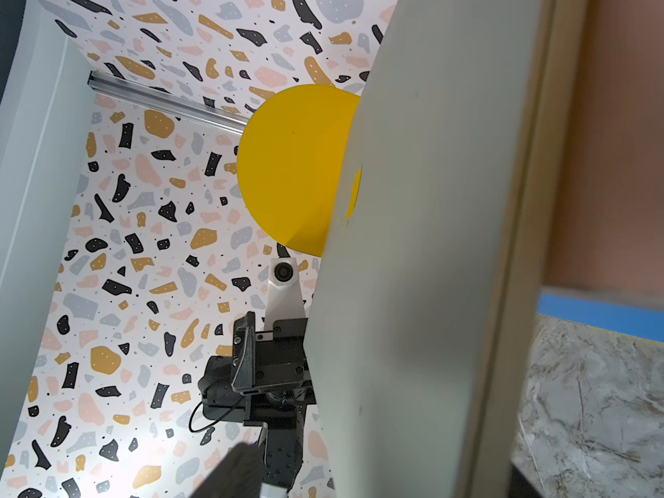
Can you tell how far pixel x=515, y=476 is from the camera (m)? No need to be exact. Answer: 0.07 m
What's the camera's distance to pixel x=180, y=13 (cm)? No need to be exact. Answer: 53 cm
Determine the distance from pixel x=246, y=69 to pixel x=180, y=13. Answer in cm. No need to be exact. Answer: 12 cm
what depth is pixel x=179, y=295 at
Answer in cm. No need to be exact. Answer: 82 cm
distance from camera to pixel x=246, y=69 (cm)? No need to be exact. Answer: 62 cm
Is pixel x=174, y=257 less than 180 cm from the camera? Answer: Yes
